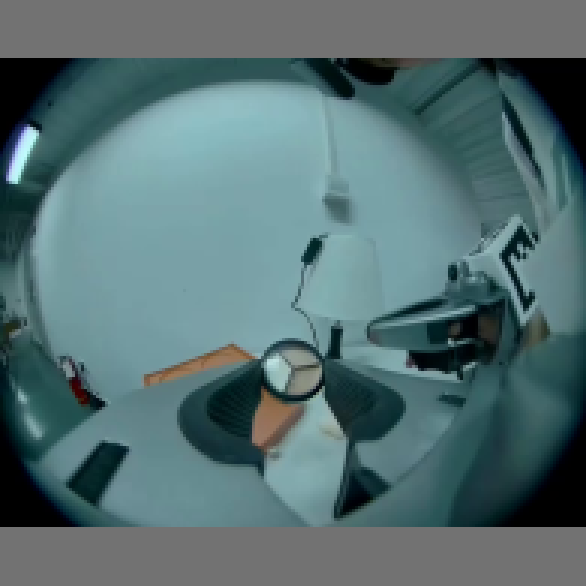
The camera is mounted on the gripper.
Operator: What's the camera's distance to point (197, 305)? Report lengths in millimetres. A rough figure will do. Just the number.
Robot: 416
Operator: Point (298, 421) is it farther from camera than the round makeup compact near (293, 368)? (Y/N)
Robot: Y.
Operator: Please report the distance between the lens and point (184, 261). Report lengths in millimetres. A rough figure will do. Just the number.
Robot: 385
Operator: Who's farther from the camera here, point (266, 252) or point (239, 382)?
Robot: point (266, 252)
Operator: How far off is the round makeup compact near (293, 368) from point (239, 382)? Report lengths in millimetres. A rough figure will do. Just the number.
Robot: 42
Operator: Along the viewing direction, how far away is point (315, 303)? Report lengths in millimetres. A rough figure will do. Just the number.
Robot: 282
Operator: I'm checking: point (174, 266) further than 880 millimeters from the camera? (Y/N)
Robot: N.
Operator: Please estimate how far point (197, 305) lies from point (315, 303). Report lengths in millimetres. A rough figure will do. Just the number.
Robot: 393
